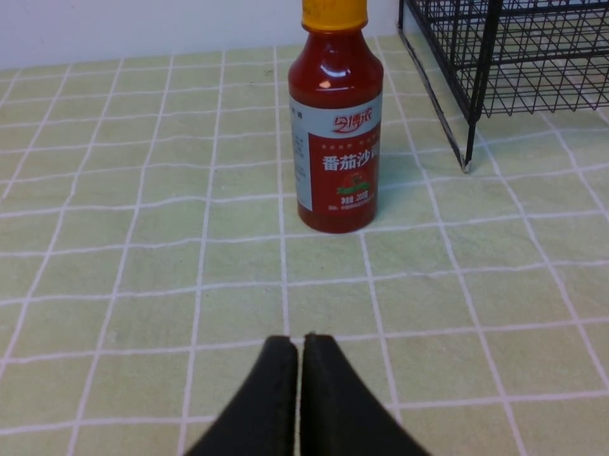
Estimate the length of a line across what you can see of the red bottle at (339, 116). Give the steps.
Real size ≈ 4.9 cm
Opposite edges: (290, 116), (380, 116)
Size in the image = 380 − 290 = 90 px
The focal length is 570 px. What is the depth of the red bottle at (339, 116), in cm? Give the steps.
Distance from the camera = focal length × real size / size in the image = 570 × 4.9 / 90 = 31.0 cm
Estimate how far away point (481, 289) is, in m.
0.309
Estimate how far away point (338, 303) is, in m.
0.309
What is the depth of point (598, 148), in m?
0.395
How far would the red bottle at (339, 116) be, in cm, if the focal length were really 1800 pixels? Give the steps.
Distance from the camera = focal length × real size / size in the image = 1800 × 4.9 / 90 = 98.0 cm
